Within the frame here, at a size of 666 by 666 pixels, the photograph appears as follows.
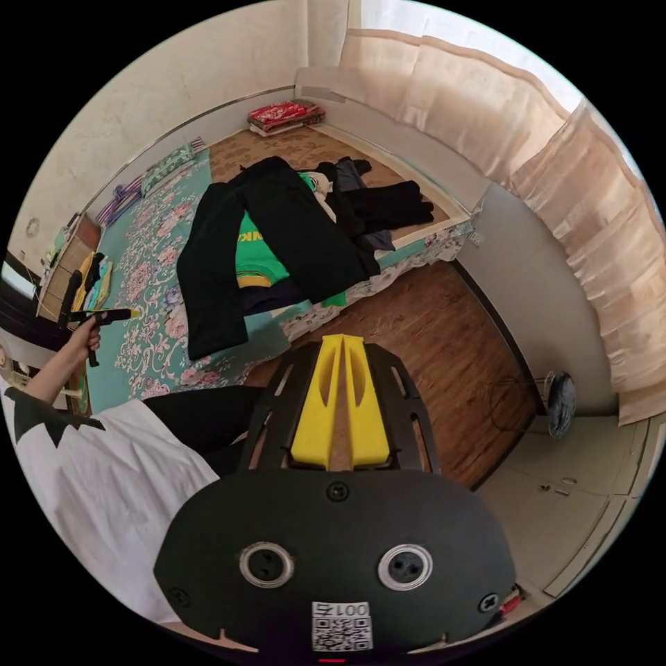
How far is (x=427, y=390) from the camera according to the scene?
3.517 ft

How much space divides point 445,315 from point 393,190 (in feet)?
2.78

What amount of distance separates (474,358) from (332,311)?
1.04 metres

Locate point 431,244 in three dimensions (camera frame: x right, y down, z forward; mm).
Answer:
(435, -429, 756)

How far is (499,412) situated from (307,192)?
173.9 cm

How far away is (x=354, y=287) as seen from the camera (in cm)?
73.7

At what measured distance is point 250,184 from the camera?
0.67m

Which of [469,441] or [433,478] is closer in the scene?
[433,478]

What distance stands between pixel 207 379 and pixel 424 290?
1319mm

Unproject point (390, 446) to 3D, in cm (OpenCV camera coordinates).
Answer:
(2.0, 3.8, 6.2)

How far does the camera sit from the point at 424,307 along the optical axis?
1.19 meters

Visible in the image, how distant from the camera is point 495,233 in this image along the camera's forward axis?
790 mm

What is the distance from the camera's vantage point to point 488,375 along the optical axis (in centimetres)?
109.3

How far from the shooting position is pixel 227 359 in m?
0.60

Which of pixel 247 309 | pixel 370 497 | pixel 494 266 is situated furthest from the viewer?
pixel 494 266

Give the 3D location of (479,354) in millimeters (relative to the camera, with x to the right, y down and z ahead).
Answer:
(995, 98, 1126)

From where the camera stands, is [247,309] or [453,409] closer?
[247,309]

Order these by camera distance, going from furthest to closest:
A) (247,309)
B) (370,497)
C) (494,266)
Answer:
(494,266) > (247,309) > (370,497)

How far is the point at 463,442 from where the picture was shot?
100.2 cm

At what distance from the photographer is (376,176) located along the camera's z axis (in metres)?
0.76

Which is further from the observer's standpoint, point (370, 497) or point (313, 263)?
point (313, 263)

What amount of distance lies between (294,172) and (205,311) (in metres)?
0.73

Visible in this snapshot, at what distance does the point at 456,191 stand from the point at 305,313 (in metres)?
0.99
